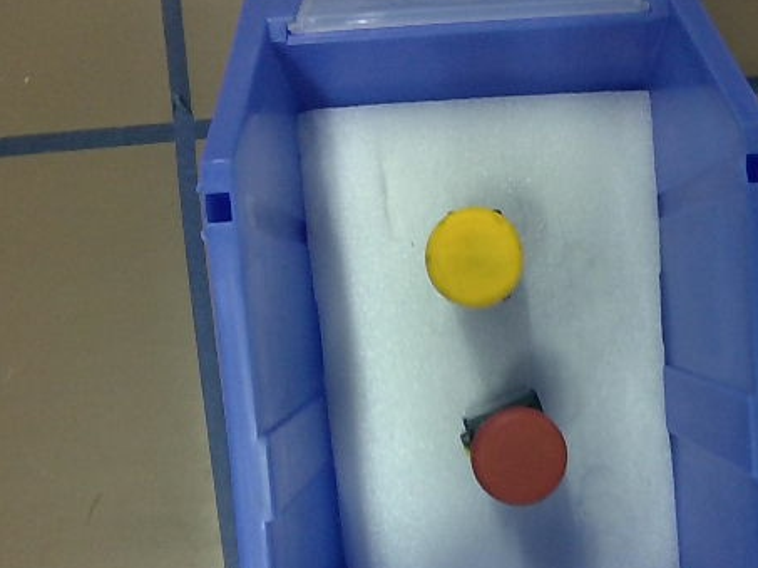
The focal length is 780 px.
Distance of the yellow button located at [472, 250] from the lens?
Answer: 11.9 inches
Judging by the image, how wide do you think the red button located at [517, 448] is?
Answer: 1.5 inches
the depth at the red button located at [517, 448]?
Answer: 12.1 inches
